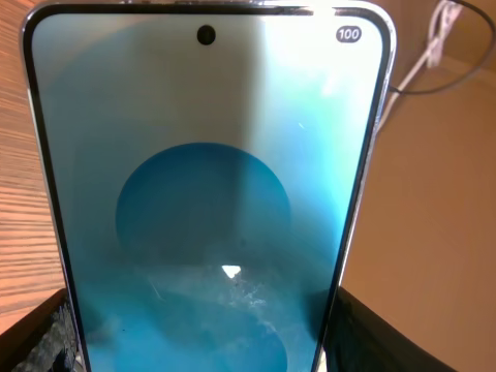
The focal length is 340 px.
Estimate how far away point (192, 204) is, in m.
0.079
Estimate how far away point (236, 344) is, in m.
0.095
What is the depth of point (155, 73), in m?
0.068
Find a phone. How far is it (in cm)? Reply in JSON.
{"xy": [207, 102], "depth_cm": 7.0}
